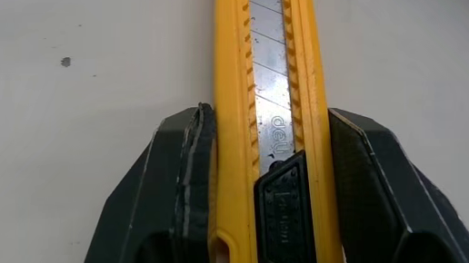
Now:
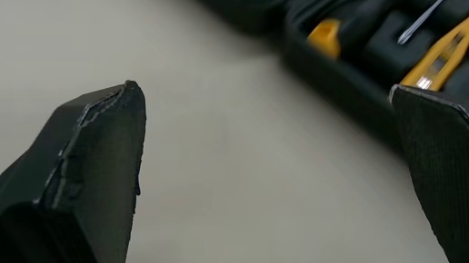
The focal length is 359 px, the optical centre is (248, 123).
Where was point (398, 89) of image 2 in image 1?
on the gripper
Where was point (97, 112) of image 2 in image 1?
on the gripper
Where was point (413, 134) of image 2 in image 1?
on the gripper
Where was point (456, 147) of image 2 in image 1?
on the gripper
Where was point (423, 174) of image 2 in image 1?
on the gripper
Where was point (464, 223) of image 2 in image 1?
on the gripper
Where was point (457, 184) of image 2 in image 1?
on the gripper
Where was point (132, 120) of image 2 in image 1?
on the gripper
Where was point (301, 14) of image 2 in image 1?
out of view
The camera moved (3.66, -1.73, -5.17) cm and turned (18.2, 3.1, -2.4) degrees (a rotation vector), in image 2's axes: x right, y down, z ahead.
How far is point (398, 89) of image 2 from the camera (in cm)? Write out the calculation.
Match in image 1: it moves with the camera, so can't triangulate
Depth ≈ 9.6 cm
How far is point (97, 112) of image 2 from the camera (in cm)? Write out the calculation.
Match in image 1: it moves with the camera, so can't triangulate
Depth ≈ 6.9 cm
